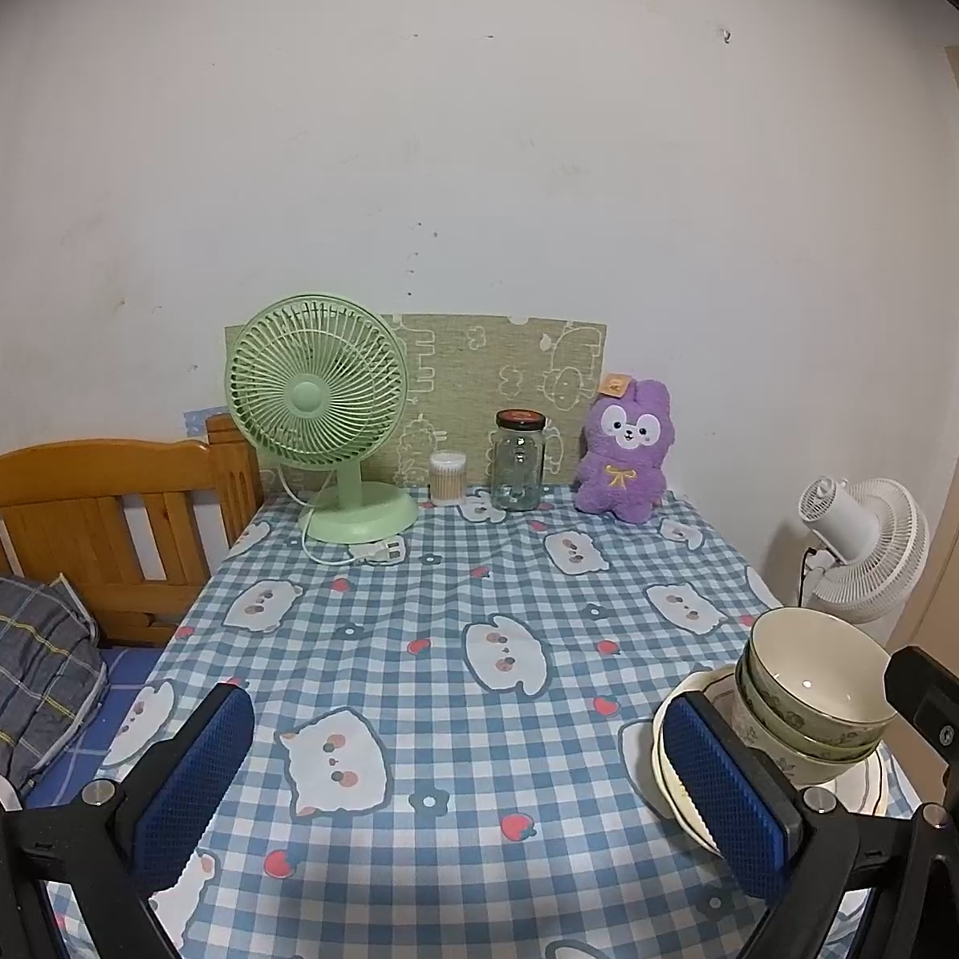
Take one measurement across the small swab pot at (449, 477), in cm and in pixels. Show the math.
Physical span ~ 8.2 cm
Opposite edges: (447, 451), (447, 505)
Apparent span = 505 - 451 = 54 px
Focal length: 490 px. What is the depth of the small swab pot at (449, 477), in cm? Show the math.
Distance = focal length * physical span / apparent span = 490 * 8.2 / 54 = 74.4 cm
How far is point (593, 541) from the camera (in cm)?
66.3
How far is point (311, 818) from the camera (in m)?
0.302
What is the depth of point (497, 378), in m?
0.737
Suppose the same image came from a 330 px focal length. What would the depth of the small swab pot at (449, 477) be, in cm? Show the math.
Distance = focal length * physical span / apparent span = 330 * 8.2 / 54 = 50.1 cm
